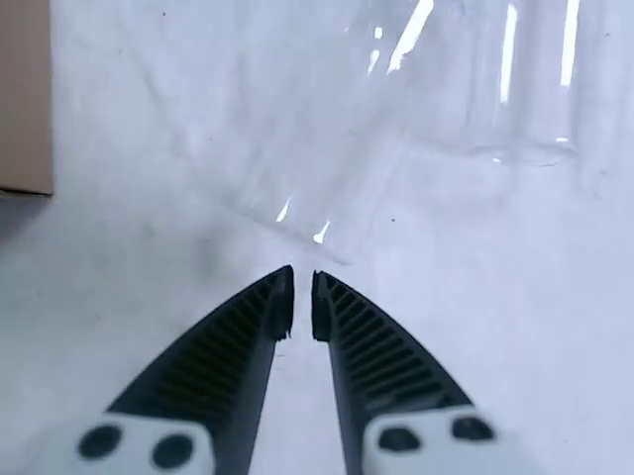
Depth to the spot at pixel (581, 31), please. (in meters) Approx. 0.20 meters.
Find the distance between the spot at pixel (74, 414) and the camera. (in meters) Approx. 0.16 meters.
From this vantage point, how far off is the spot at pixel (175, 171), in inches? Approx. 7 inches.
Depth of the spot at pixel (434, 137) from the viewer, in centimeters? Approx. 19 centimeters.
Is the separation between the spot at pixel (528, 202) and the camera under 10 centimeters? No.
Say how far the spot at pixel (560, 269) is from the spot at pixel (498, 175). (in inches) Approx. 2 inches.
